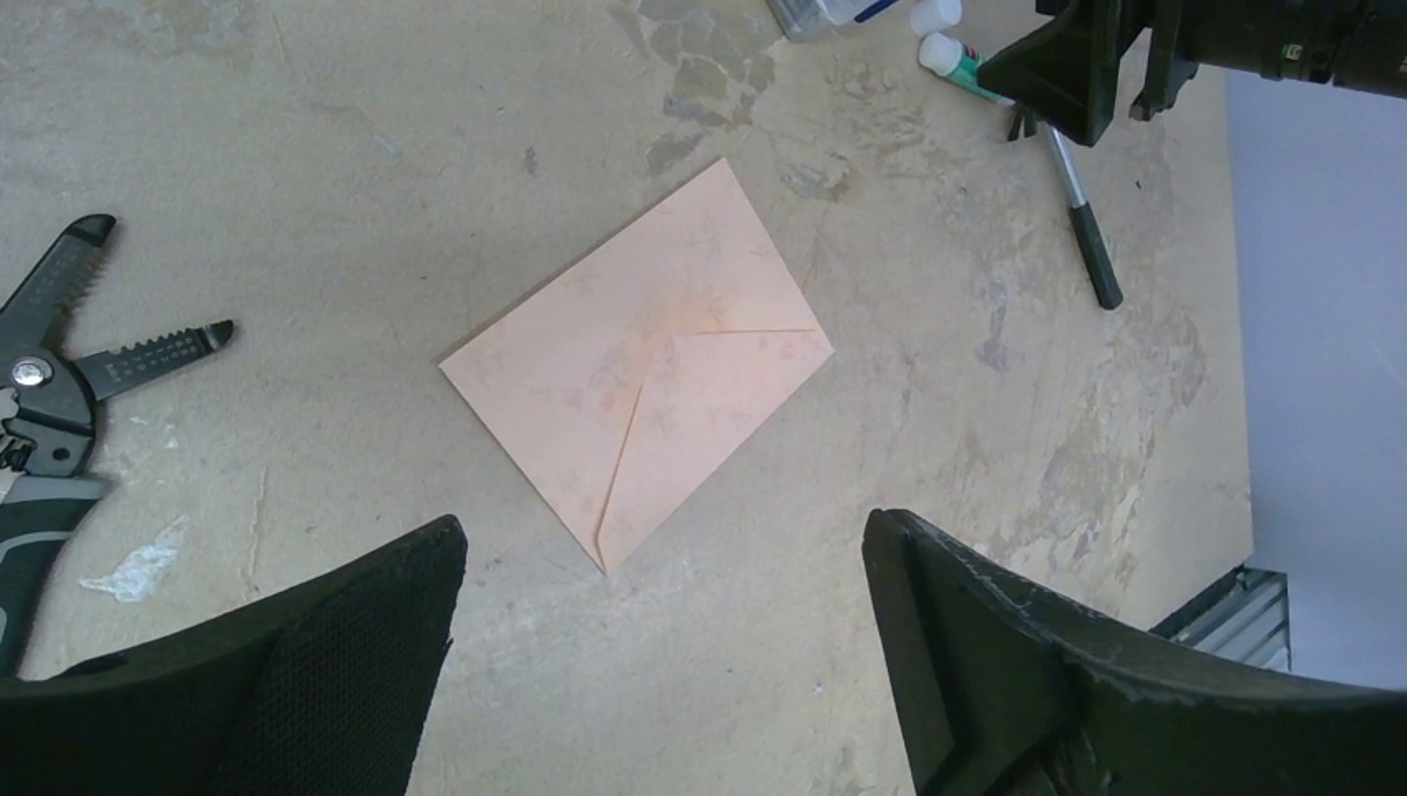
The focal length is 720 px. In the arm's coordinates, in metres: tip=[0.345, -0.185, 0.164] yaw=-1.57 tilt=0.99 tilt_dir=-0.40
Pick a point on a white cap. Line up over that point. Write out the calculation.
White cap: pixel (939, 50)
Where the gripper would land: (489, 478)
Error right in the image ≈ 0.236 m
Error up in the image ≈ 0.232 m
Image right, in the arm's axes = (cos(yaw), sin(yaw)) = (cos(-1.57), sin(-1.57)) = (0.001, -1.000)
Image up, in the arm's axes = (-sin(yaw), cos(yaw)) = (1.000, 0.001)
Move = error right × image right + error up × image up = 0.236 × (0.001, -1.000) + 0.232 × (1.000, 0.001) = (0.232, -0.236) m
New position = tip + move = (0.345, -0.185) + (0.232, -0.236) = (0.577, -0.421) m
Distance to move = √(0.232² + (-0.236)²) = 0.331 m
Already lined up (within 0.02 m)? 0.331 ≥ 0.02, so no
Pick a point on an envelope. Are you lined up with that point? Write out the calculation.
Envelope: pixel (623, 380)
Where the gripper would land: (489, 478)
Error right in the image ≈ 0.055 m
Error up in the image ≈ 0.041 m
Image right, in the arm's axes = (cos(yaw), sin(yaw)) = (cos(-1.57), sin(-1.57)) = (0.001, -1.000)
Image up, in the arm's axes = (-sin(yaw), cos(yaw)) = (1.000, 0.001)
Move = error right × image right + error up × image up = 0.055 × (0.001, -1.000) + 0.041 × (1.000, 0.001) = (0.041, -0.055) m
New position = tip + move = (0.345, -0.185) + (0.041, -0.055) = (0.386, -0.240) m
Distance to move = √(0.041² + (-0.055)²) = 0.069 m
Lined up (within 0.02 m)? 0.069 ≥ 0.02, so no
